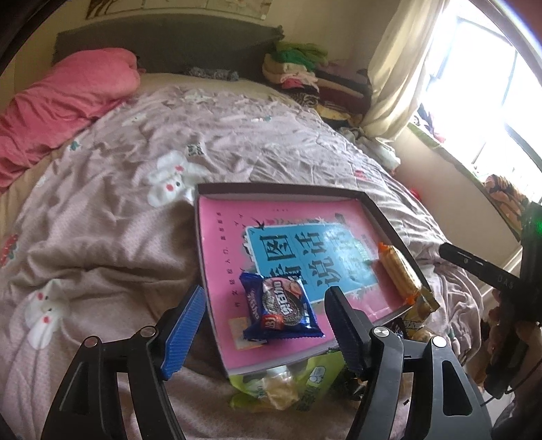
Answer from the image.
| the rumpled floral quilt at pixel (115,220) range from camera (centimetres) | 20.1 |
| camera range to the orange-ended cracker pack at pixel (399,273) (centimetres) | 26.1 |
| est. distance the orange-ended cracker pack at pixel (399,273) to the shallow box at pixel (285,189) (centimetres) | 21.3 |
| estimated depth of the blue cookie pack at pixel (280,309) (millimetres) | 180 |
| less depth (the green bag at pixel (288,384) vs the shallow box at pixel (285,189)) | green bag |
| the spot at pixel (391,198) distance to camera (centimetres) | 48.4 |
